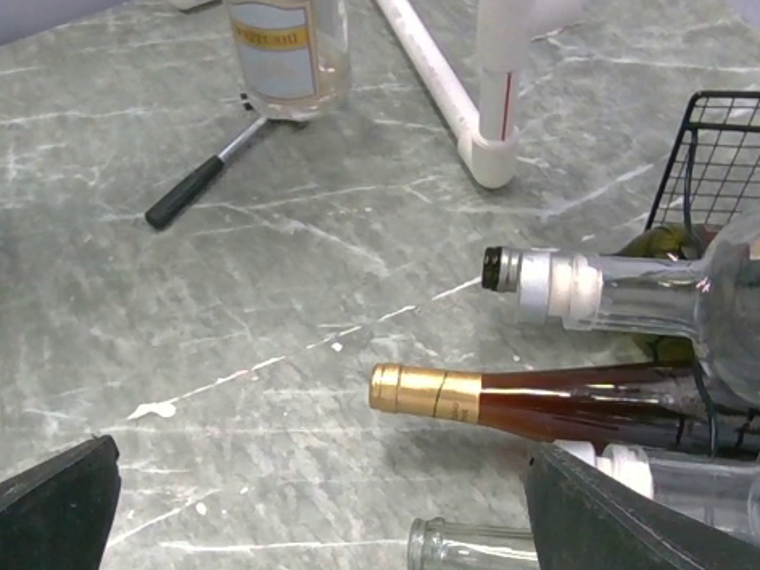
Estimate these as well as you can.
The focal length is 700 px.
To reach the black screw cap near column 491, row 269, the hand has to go right.
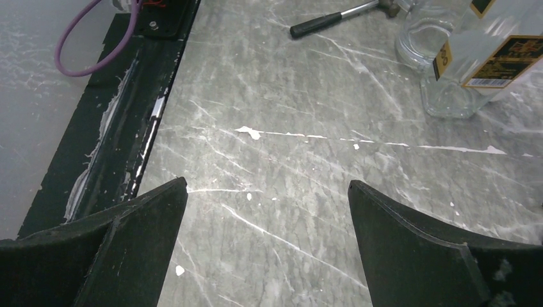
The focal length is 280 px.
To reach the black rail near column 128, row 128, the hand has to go left.
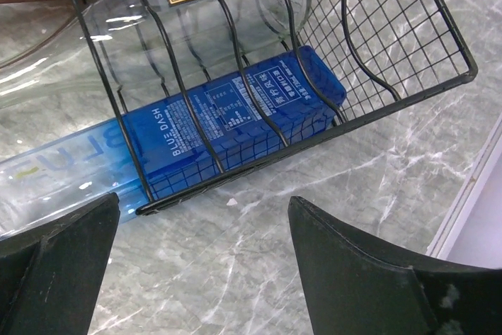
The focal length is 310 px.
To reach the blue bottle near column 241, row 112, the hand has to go right.
